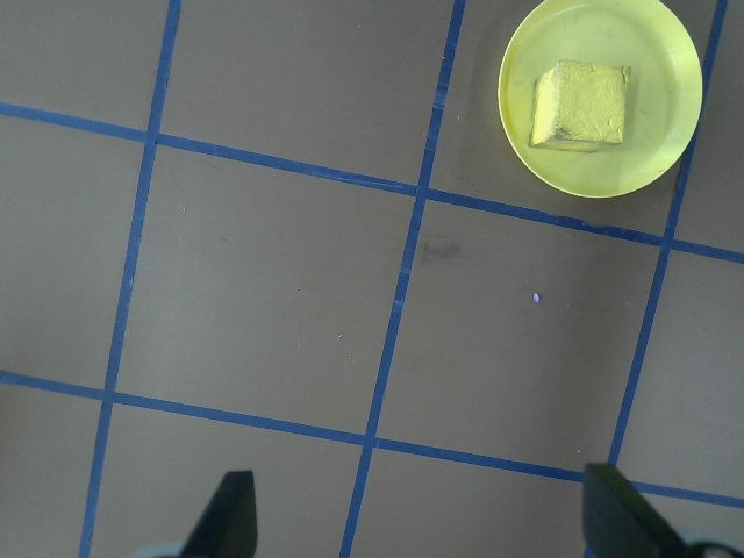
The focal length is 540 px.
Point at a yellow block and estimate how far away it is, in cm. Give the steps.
Pixel: (580, 105)
Edge pixels: (532, 102), (626, 110)
Apparent size = sqrt((626 - 532)^2 + (110 - 102)^2) = 94 px
Real size: about 8.0 cm
Distance from the camera = focal length * real size / apparent size = 540 * 8.0 / 94 = 46.0 cm
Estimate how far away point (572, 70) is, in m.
0.42
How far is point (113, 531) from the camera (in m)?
0.51
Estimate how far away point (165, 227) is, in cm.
48.2
